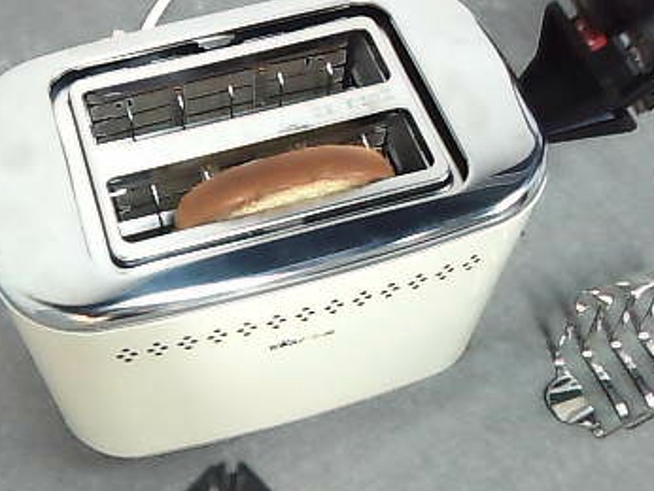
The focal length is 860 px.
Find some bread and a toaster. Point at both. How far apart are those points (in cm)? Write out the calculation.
Bread: pixel (309, 174), depth ≈ 35.7 cm
Toaster: pixel (172, 337), depth ≈ 36.2 cm
Offset in the image plane ≈ 8.9 cm
Depth offset = 36.2 - 35.7 = 0.5 cm
Distance = √(offset in the image plane² + depth offset²) = √(8.9² + 0.5²) = 8.9 cm
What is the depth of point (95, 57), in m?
0.407
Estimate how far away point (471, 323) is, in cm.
46.0
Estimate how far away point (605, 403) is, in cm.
50.6
